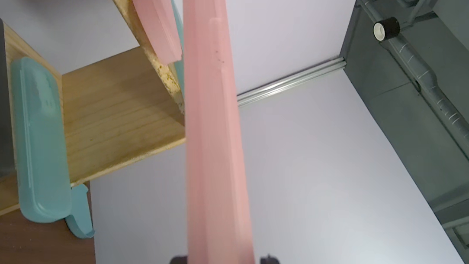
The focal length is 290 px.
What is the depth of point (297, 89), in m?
1.005
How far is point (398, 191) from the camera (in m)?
0.814
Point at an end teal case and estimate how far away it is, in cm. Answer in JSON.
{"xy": [43, 176], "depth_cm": 36.0}
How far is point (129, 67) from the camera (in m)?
0.502
